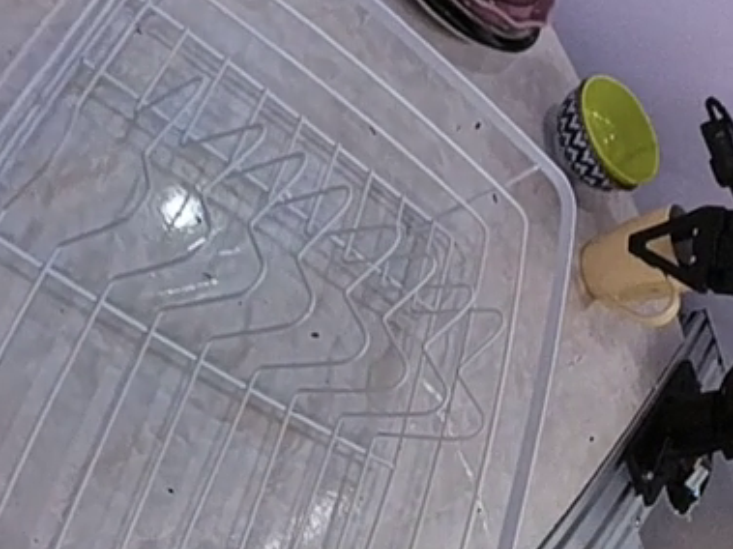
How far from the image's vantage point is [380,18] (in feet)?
1.736

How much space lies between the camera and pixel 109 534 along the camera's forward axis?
0.300m

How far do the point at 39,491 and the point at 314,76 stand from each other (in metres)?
0.321

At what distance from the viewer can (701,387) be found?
74.0 cm

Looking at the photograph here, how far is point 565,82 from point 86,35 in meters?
0.537

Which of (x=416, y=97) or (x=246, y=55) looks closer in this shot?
(x=246, y=55)

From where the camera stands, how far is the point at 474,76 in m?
0.600

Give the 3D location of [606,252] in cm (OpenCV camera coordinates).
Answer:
(22.4, -2.0, 61.3)

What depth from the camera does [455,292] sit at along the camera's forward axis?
1.658 ft

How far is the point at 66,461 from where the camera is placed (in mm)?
296

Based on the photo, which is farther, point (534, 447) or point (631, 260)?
point (631, 260)

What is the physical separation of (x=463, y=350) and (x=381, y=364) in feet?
0.267

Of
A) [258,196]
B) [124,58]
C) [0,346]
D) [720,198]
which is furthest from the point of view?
[720,198]

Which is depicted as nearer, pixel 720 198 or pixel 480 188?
pixel 480 188

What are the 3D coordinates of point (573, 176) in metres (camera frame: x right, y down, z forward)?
(0.212, -0.098, 0.672)

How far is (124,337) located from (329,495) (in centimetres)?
15.3

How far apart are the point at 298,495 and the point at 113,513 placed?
111 millimetres

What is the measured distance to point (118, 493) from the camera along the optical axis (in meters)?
0.309

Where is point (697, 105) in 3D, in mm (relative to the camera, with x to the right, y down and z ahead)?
(399, -197, 739)

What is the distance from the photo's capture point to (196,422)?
13.64 inches

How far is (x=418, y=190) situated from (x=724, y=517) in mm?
609

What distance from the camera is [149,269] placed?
350 millimetres

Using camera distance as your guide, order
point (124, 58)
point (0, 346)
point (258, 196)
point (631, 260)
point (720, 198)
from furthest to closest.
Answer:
point (720, 198), point (631, 260), point (258, 196), point (124, 58), point (0, 346)
